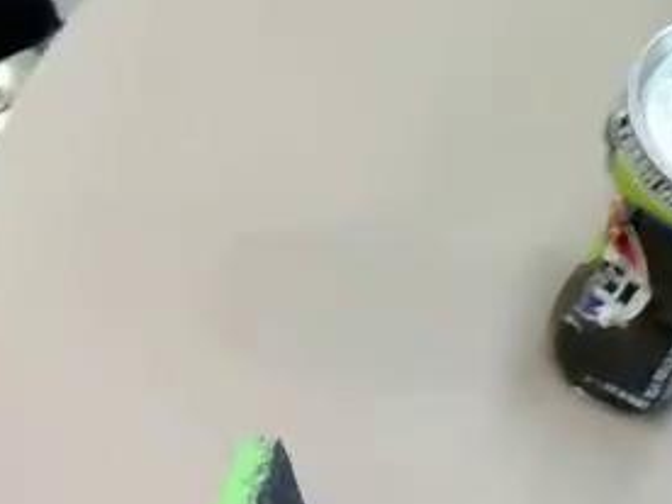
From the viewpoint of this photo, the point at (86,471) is 0.278 metres away.
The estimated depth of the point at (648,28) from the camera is 0.340 metres.
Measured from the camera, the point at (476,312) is 0.292 metres away.
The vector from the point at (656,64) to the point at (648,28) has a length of 0.176 metres.
